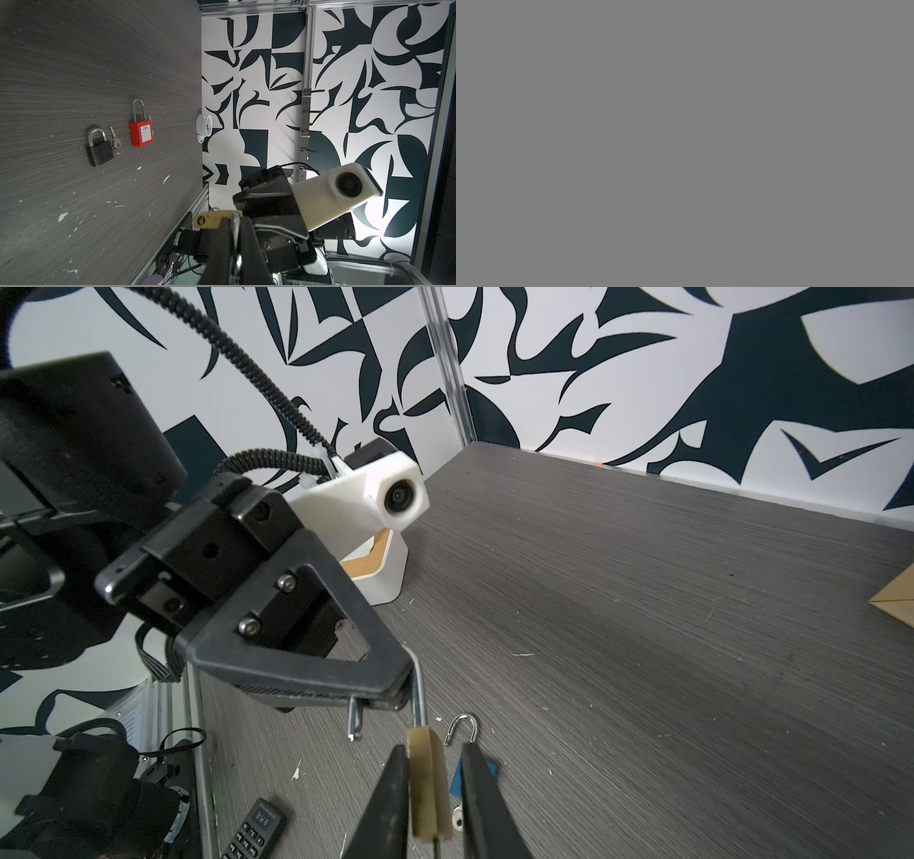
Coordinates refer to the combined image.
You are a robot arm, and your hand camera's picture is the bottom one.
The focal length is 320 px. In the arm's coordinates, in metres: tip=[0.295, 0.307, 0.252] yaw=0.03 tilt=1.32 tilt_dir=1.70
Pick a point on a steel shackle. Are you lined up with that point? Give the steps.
Steel shackle: pixel (417, 688)
Spot straight below the gripper: (433, 759)
Error right in the image ≈ -0.006 m
Error up in the image ≈ 0.022 m
Image right, in the arm's axes = (cos(yaw), sin(yaw)) = (cos(0.03), sin(0.03)) = (1.000, 0.030)
Image up, in the arm's axes = (-sin(yaw), cos(yaw)) = (-0.030, 1.000)
Move = error right * image right + error up * image up = -0.006 * (1.000, 0.030) + 0.022 * (-0.030, 1.000) = (-0.007, 0.022) m
Target = tip + move = (0.295, 0.307) + (-0.007, 0.022) = (0.288, 0.329) m
Distance to move = sqrt((-0.007)^2 + 0.022^2) = 0.023 m
Lined up (within 0.02 m)? 0.023 >= 0.02, so no
